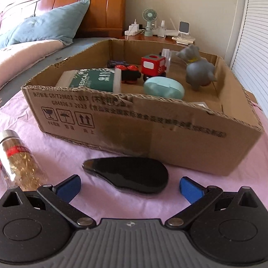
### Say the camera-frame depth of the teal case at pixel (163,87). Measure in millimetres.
I'd say 199 mm.

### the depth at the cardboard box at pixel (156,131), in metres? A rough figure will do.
Around 0.13 m.

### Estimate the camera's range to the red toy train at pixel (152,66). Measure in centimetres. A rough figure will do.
Approximately 22 cm.

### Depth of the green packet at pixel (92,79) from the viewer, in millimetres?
The depth is 174 mm.

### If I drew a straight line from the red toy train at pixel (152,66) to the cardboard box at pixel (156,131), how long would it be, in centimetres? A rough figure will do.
~14 cm

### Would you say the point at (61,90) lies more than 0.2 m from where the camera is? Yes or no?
no

